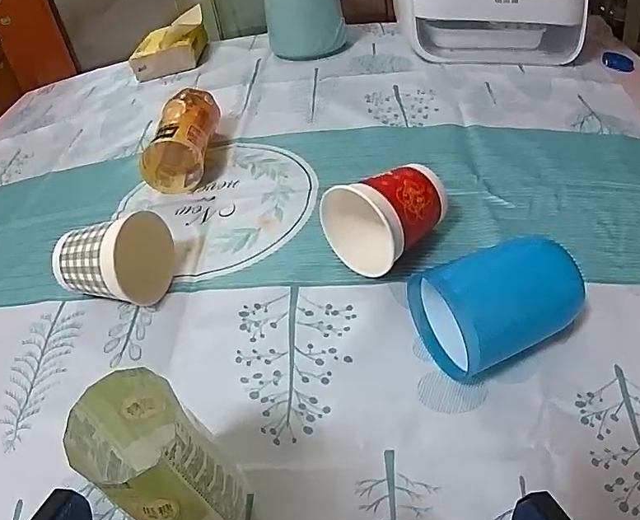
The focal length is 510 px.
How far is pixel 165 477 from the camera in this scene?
0.638 ft

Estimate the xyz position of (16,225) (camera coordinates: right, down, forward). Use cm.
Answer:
(-37.0, -5.8, 54.0)

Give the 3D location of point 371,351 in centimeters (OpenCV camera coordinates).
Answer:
(3.6, 6.3, 34.6)

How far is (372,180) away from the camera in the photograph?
379 millimetres

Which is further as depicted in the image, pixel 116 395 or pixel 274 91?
pixel 274 91

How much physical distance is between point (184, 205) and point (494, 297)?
0.326m

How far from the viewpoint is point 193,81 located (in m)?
0.750

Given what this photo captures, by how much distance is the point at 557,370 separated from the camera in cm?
31.6

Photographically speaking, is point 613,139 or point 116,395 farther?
point 613,139

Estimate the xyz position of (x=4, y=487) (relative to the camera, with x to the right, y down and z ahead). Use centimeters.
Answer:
(-23.8, 16.0, 29.4)

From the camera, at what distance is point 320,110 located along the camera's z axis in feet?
2.005

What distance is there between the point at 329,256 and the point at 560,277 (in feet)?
0.614

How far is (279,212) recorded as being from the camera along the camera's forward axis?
0.470m

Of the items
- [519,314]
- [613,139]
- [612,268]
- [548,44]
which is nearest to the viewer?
[519,314]

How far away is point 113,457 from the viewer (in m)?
0.188

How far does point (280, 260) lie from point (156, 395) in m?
0.224

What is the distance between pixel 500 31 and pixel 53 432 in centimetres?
72.9

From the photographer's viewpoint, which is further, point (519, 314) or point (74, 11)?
point (74, 11)

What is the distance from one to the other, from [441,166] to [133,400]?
0.390 m

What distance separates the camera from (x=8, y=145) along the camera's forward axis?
0.731m

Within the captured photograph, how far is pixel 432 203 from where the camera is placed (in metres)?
0.388

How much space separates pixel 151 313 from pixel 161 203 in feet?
0.507

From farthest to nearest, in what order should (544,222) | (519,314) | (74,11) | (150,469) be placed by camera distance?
(74,11), (544,222), (519,314), (150,469)
